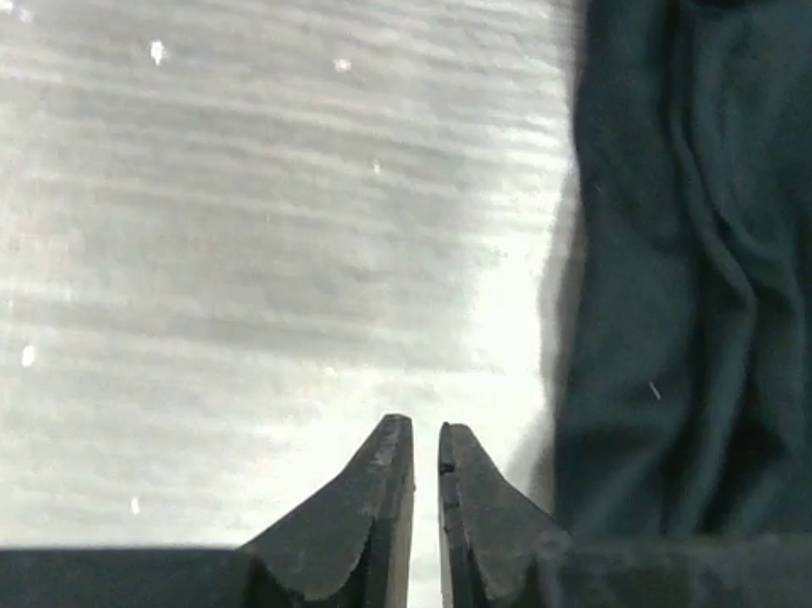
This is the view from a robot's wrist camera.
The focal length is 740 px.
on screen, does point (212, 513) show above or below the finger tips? below
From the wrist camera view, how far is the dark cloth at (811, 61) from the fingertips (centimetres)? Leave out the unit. 12.6
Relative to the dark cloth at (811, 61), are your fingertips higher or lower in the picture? lower
